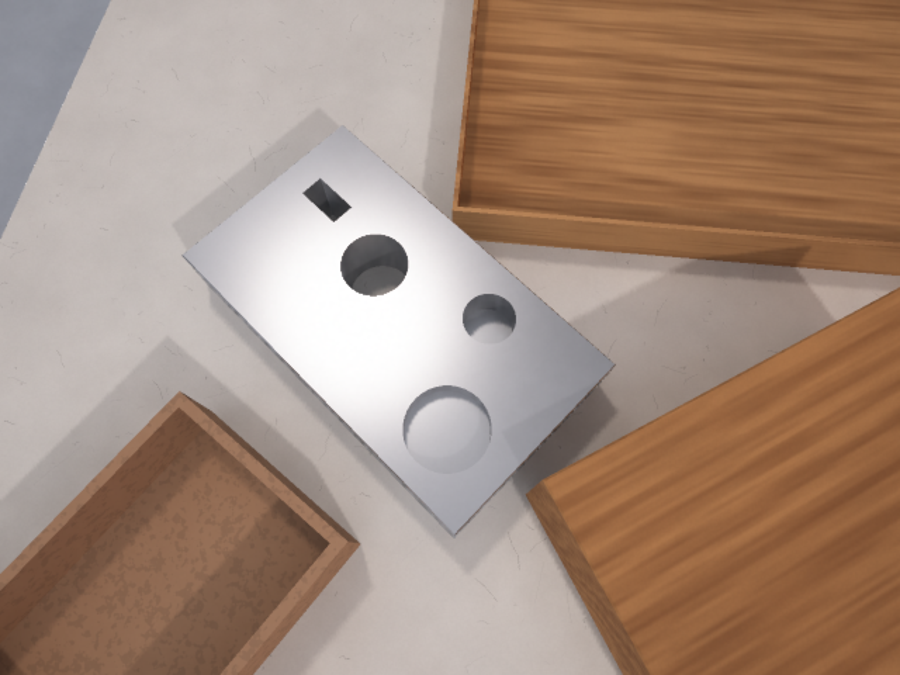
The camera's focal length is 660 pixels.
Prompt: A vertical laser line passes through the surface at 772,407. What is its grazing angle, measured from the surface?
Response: 90 degrees

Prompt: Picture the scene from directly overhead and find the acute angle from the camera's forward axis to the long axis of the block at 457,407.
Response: 46 degrees

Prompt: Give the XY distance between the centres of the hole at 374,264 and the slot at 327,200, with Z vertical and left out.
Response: 3.6 cm

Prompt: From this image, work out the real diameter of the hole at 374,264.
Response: 2.7 cm

